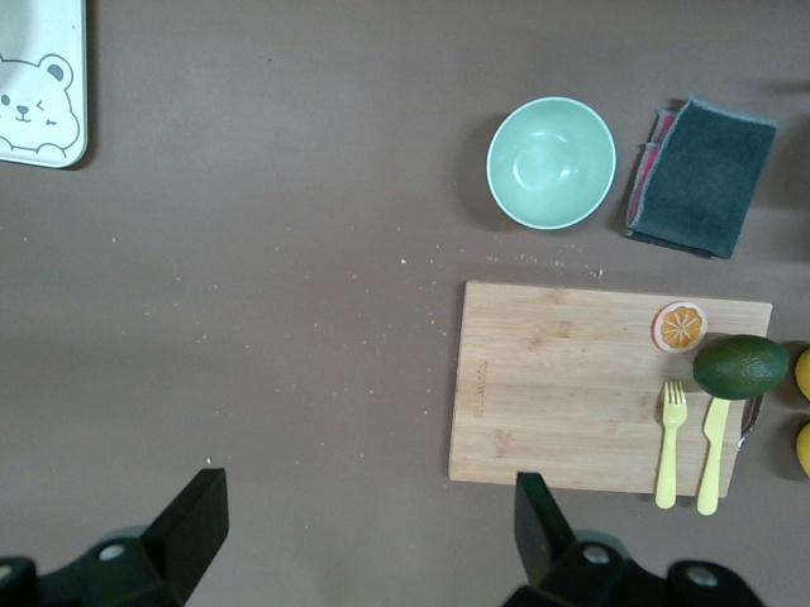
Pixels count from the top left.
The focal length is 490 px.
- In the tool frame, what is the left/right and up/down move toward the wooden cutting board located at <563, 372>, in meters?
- right by 0.186m, down by 0.057m
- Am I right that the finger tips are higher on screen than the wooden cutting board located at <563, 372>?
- no
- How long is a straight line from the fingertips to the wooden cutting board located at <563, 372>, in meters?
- 0.418m
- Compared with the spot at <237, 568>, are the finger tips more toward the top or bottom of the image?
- top
